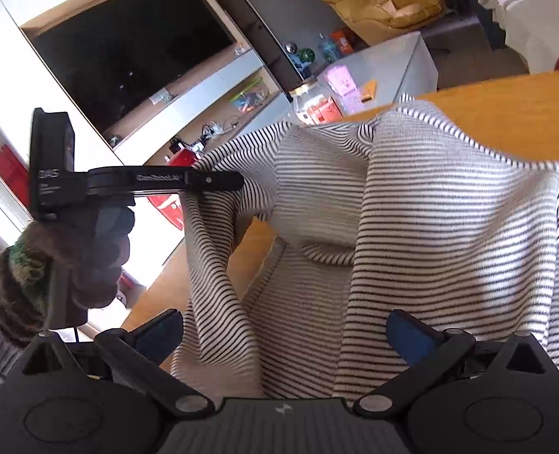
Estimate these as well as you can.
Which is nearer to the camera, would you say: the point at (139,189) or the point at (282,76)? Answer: point at (139,189)
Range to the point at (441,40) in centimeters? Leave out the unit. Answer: 228.5
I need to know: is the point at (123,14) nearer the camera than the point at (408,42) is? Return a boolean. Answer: false
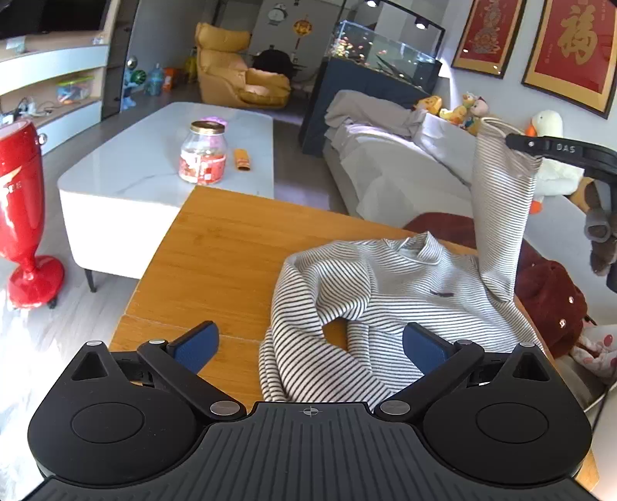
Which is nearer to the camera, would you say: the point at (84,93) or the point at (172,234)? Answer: point at (172,234)
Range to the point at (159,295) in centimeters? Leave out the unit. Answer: 25.0
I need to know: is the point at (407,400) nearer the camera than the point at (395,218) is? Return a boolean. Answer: true
